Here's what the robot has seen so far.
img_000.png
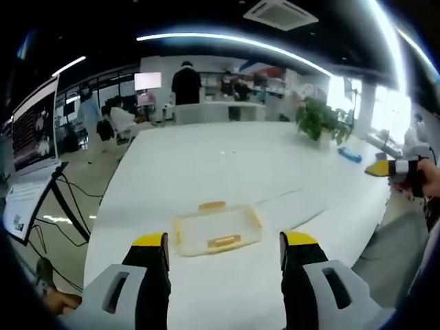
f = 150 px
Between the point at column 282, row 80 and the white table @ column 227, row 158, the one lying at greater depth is the point at column 282, row 80.
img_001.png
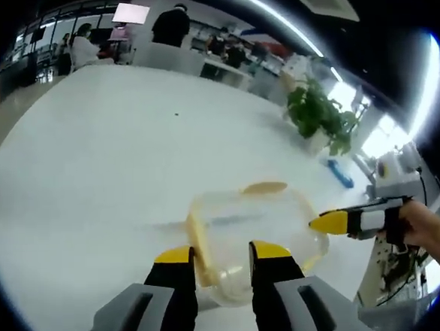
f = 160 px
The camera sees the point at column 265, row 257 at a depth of 8.0 centimetres.
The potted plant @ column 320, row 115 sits 51.4 centimetres from the camera.
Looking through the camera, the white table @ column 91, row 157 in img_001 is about 19.6 centimetres away.
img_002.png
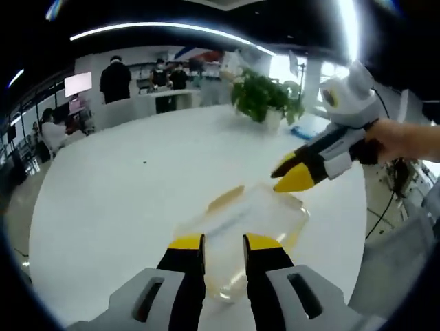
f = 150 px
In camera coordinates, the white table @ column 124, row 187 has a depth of 29.6 centimetres.
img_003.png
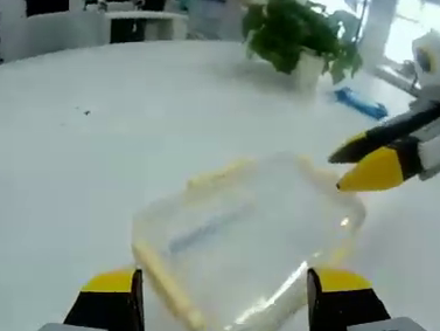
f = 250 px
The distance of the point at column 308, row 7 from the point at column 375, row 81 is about 97.0 centimetres.
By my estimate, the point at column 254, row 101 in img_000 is 413.2 centimetres from the camera.
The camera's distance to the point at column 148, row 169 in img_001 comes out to 23.1 centimetres.
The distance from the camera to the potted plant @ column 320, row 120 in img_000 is 65.1 centimetres.
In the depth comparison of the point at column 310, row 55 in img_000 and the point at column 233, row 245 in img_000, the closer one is the point at column 233, row 245 in img_000.
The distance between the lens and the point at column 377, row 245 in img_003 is 24.3 centimetres.
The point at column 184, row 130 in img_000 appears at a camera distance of 95.0 centimetres.
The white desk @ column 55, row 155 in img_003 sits 27.9 centimetres from the camera.
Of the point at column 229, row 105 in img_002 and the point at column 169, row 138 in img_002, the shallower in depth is the point at column 169, row 138 in img_002.
